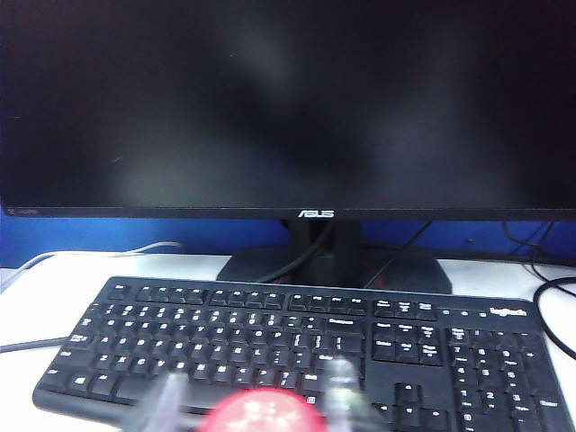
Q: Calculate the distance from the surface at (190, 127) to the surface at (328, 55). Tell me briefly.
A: Somewhere around 12.3 cm.
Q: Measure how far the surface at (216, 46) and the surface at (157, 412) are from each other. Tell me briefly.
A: ~26.3 cm
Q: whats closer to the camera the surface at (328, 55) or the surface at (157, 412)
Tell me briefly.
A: The surface at (157, 412), I think.
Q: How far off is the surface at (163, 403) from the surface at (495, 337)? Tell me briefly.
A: Close to 35.1 cm.
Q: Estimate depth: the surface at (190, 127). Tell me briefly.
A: Looks like 32.7 cm.
